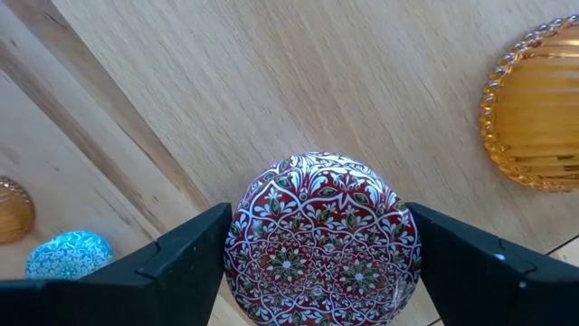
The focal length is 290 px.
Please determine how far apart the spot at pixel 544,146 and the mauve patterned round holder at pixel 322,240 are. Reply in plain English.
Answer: Taking depth into account, the spot at pixel 544,146 and the mauve patterned round holder at pixel 322,240 are 0.091 meters apart.
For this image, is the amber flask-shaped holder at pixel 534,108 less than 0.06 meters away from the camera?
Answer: No
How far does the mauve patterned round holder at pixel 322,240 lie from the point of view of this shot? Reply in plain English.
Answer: Seen from the camera, the mauve patterned round holder at pixel 322,240 lies at a depth of 0.080 meters.
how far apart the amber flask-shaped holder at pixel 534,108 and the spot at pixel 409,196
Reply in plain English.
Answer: The distance of the amber flask-shaped holder at pixel 534,108 from the spot at pixel 409,196 is about 0.054 meters.
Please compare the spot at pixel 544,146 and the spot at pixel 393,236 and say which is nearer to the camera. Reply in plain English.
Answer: Between the spot at pixel 544,146 and the spot at pixel 393,236, the one more in the foreground is the spot at pixel 393,236.
